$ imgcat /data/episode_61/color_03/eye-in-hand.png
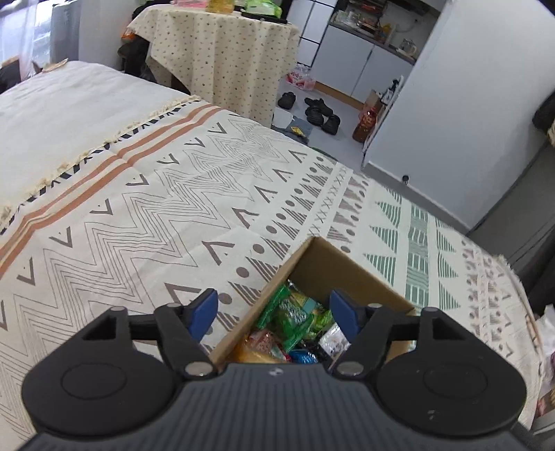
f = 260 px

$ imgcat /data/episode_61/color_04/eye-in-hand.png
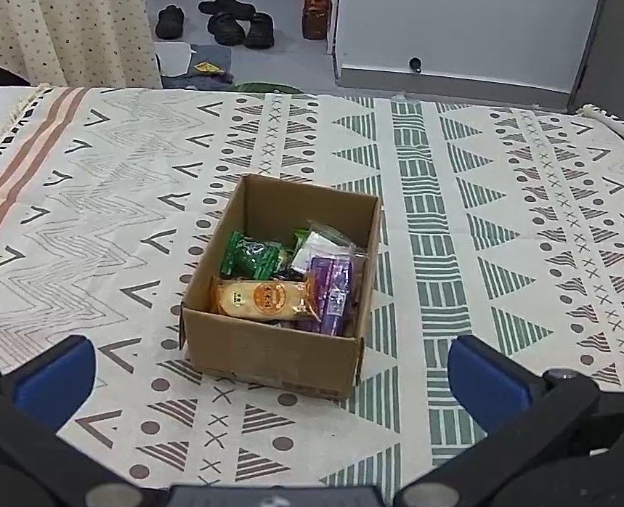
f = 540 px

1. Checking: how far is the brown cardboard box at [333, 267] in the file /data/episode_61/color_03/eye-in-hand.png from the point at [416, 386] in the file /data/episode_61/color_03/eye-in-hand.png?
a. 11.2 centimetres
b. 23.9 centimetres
b
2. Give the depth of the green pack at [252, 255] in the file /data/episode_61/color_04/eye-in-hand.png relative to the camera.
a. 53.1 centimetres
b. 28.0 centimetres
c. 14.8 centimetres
a
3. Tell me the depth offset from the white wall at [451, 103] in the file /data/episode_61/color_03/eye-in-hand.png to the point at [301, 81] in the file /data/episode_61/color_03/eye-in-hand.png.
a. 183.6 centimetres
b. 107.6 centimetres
b
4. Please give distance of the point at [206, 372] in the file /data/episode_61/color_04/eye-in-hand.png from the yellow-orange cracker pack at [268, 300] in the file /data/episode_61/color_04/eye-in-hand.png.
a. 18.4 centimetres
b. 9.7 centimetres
b
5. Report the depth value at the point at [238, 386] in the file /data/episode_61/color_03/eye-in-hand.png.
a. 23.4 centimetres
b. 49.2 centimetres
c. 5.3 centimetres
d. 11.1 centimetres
c
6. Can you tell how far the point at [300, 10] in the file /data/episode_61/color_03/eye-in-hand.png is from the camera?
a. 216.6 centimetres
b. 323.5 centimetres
a
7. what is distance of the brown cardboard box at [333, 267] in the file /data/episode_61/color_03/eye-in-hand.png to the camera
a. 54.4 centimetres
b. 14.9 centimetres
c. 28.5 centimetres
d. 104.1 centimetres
c
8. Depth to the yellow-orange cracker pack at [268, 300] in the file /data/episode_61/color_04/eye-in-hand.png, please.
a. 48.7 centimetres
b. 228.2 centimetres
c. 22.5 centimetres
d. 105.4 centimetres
a
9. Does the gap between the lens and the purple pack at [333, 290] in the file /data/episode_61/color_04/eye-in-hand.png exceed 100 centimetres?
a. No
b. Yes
a
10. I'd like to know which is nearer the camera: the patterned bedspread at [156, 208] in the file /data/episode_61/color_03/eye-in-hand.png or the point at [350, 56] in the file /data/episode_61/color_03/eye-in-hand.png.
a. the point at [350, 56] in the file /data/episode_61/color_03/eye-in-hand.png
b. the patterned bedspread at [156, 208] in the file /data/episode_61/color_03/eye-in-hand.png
b
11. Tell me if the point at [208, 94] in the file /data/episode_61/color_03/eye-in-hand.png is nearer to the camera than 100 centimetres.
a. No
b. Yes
b
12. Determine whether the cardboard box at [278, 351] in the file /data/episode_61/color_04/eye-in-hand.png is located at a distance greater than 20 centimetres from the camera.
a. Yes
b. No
a
